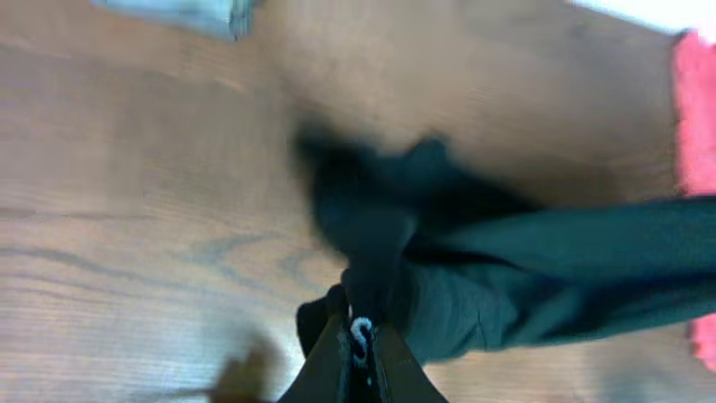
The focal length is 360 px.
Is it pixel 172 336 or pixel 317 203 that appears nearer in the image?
pixel 172 336

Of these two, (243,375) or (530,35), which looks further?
(530,35)

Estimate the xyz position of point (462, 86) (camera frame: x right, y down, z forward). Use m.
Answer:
(0.159, -0.182, 0.572)

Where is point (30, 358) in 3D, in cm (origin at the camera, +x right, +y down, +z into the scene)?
(-32.4, 15.3, 35.2)

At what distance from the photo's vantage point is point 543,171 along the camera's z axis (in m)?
0.569

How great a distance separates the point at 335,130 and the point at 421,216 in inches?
6.54

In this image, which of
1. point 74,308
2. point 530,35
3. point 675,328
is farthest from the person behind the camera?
point 530,35

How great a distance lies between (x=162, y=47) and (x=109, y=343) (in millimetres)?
360

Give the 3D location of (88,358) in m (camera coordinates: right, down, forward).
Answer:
(-0.276, 0.158, 0.363)

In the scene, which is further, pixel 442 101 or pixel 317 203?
pixel 442 101

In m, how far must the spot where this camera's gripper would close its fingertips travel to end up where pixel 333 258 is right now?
0.359

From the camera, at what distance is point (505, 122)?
574mm

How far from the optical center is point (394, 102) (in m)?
0.533

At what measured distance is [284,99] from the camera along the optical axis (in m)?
0.491

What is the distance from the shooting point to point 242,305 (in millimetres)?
412

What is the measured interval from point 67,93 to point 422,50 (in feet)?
1.570

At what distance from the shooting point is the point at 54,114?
0.415 meters

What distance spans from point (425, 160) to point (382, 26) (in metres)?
0.226

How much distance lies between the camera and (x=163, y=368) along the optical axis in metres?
0.377

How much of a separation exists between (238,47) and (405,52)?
0.807 ft

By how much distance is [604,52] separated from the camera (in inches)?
26.63

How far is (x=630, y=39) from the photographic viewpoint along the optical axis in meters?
0.704

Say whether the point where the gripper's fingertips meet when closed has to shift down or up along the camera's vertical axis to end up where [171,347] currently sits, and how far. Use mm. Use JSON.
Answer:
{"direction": "down", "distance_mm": 121}

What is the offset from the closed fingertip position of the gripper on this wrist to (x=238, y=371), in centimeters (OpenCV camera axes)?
(-13.3, 15.0, 29.9)

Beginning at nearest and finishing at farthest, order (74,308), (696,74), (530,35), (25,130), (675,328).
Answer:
(74,308), (25,130), (675,328), (530,35), (696,74)

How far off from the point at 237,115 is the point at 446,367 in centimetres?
41.5

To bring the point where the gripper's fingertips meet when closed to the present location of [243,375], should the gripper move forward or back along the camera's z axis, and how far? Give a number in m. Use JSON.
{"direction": "forward", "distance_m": 0.299}
